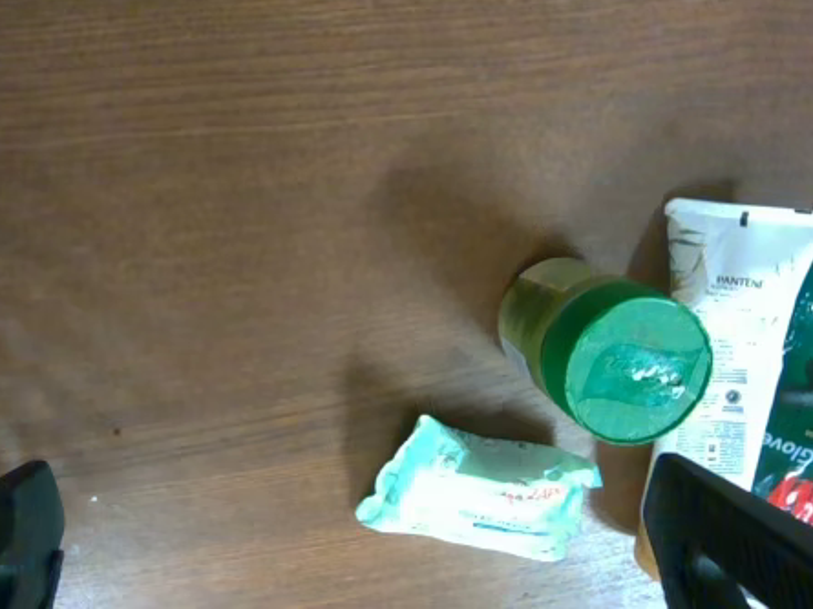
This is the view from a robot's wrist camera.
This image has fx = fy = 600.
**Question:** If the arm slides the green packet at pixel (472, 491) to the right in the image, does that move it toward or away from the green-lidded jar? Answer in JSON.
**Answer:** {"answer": "toward"}

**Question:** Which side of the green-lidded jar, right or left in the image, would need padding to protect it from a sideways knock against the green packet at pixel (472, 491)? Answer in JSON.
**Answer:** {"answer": "left"}

